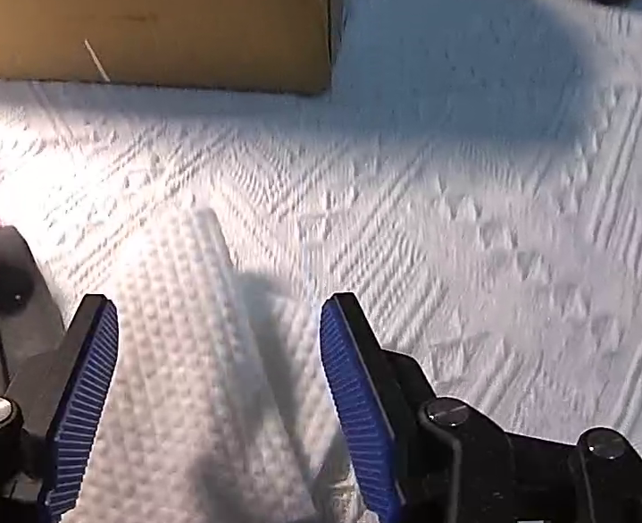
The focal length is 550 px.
- What's the distance between the spot at (145, 243) and the folded white paper towel seen at (199, 400)? Roughly is fine.
- 6 cm
- Which one is more distant from the lens: the folded white paper towel seen at (199, 400) or the spot at (42, 119)?
- the spot at (42, 119)
- What distance is the spot at (20, 295) from the camera at? Roughly is fine.
- 17 cm
